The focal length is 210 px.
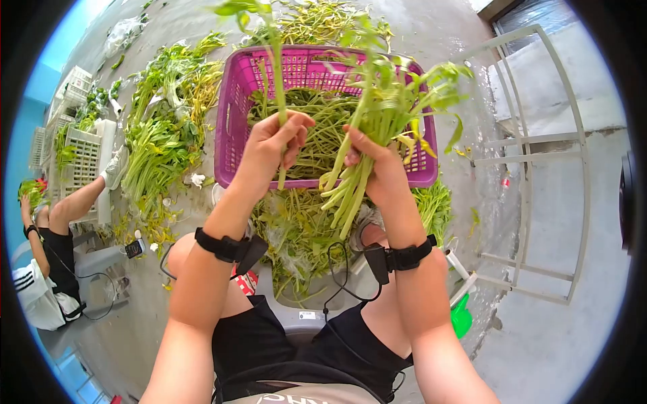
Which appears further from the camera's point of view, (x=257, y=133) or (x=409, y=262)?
(x=409, y=262)

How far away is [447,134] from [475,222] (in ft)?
1.82

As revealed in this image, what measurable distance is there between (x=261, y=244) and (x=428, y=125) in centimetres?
56.2

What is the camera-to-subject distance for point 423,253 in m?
0.29

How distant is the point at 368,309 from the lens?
1.259 ft

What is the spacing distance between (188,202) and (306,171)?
22.85 inches

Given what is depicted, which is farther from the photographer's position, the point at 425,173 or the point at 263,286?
the point at 263,286

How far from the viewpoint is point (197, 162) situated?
2.696 ft

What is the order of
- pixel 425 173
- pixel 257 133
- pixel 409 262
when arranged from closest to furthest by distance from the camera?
pixel 257 133 → pixel 409 262 → pixel 425 173

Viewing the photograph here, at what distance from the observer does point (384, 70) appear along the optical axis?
0.27 m

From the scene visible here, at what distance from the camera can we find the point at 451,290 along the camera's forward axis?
0.99m

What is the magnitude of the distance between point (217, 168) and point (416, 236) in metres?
0.46

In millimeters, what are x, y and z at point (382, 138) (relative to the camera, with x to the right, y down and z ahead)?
(92, -97, 292)

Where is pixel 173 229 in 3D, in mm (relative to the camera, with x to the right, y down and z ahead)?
(-730, 128, 829)

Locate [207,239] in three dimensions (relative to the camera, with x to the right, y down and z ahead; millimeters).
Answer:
(-158, 51, 254)

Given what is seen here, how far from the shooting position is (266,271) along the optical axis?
781 millimetres

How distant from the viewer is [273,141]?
0.25m

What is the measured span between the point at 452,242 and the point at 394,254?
2.982 ft

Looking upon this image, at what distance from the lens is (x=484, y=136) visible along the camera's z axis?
979 millimetres

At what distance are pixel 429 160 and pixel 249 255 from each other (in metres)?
0.55

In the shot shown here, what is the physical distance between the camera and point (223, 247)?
261 mm

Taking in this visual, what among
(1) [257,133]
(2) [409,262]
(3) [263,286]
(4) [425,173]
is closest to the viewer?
(1) [257,133]
